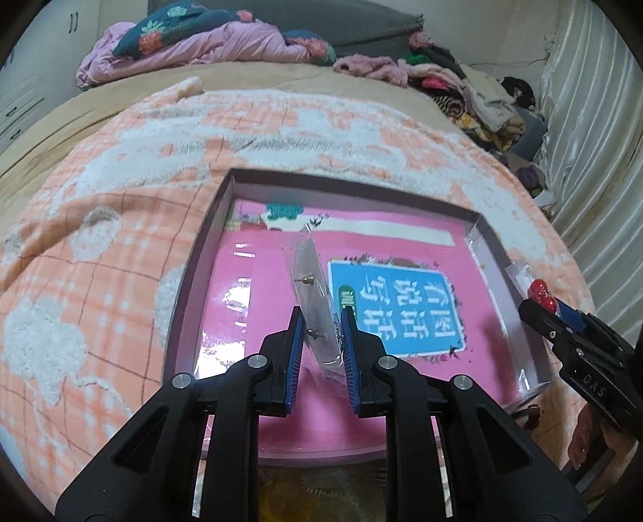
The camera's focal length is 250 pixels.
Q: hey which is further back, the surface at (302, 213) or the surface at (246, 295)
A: surface at (302, 213)
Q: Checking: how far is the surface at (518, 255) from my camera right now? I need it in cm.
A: 29.7
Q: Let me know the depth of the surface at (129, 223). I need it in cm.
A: 18.7
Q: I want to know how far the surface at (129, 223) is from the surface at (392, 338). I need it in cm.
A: 25.9
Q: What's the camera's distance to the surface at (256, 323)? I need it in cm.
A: 16.4
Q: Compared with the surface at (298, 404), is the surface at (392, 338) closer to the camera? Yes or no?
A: No.
